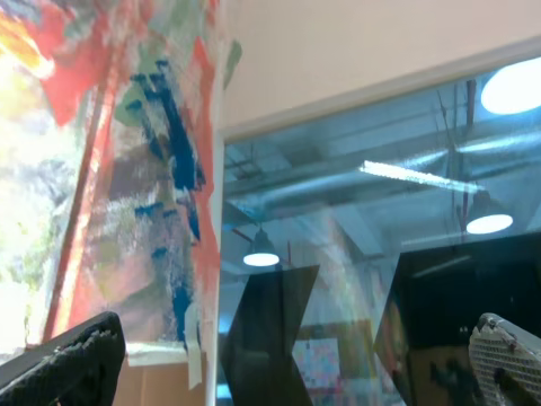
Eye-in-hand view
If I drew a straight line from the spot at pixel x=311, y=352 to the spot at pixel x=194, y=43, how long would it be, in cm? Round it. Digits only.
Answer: 103
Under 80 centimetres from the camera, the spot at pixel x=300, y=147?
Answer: no
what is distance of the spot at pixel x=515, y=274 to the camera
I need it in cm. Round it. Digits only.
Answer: 75
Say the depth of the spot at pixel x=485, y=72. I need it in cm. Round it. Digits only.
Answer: 96
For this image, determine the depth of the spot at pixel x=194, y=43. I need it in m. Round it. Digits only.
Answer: 1.24
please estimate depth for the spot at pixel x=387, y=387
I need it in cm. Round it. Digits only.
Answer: 79
